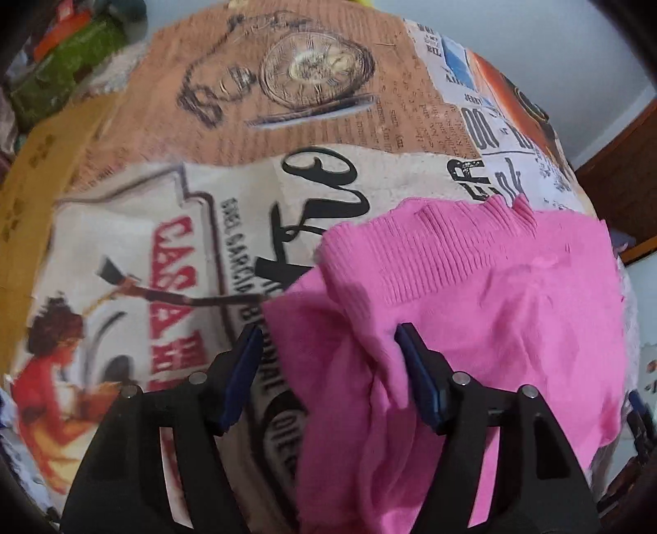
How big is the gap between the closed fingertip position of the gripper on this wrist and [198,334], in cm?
7.7

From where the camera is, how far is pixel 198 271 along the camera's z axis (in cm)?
15.9

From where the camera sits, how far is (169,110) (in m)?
0.185

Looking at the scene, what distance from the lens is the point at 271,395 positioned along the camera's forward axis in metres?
0.112

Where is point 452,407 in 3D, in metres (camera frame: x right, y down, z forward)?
(0.039, 0.044, 0.065)

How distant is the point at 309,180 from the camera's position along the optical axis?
17.5 cm

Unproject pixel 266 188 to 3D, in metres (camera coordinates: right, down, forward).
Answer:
(-0.048, -0.060, 0.183)

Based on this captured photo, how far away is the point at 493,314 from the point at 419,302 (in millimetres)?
41

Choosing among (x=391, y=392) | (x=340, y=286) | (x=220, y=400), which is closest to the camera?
(x=220, y=400)

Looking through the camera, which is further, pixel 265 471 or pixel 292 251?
pixel 292 251

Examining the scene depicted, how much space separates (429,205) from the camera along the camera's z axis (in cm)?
13.4

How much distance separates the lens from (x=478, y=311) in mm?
109

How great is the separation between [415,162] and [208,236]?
17.4 centimetres

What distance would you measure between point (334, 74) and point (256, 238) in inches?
8.13

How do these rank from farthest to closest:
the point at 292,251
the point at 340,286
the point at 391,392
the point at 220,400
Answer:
the point at 292,251
the point at 340,286
the point at 391,392
the point at 220,400

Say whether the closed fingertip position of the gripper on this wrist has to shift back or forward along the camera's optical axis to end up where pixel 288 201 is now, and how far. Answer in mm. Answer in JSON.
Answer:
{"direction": "forward", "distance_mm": 40}

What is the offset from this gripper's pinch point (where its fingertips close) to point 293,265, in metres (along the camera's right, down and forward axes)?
(-0.021, -0.035, 0.020)

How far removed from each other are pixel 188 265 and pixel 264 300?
69mm

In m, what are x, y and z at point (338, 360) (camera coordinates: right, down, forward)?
(0.004, 0.039, 0.103)

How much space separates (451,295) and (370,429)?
7.2 cm

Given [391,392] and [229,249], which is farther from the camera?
[229,249]

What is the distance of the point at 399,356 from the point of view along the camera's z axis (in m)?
0.094

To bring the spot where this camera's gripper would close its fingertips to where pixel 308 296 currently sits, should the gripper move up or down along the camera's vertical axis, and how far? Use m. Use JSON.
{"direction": "up", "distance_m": 0.021}

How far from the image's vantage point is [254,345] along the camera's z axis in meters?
0.101

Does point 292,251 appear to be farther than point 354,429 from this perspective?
Yes

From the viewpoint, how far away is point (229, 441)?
9.2 cm

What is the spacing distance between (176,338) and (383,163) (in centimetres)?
19.1
